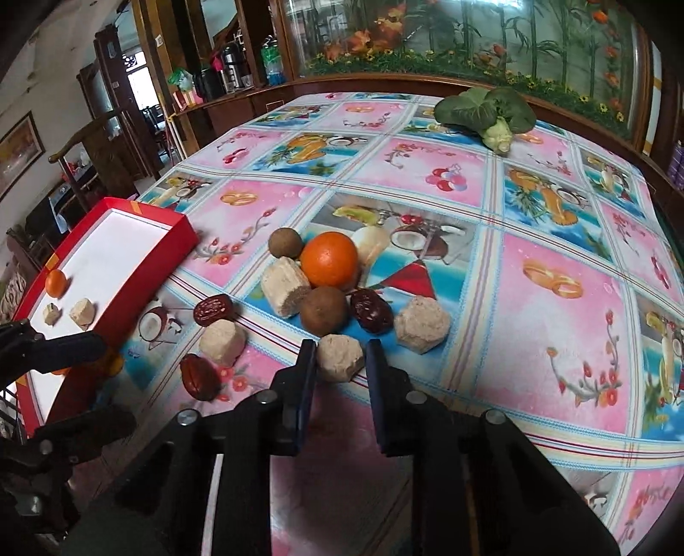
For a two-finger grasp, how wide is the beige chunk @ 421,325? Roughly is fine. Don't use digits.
three centimetres
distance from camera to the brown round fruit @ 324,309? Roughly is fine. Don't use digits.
thirteen centimetres
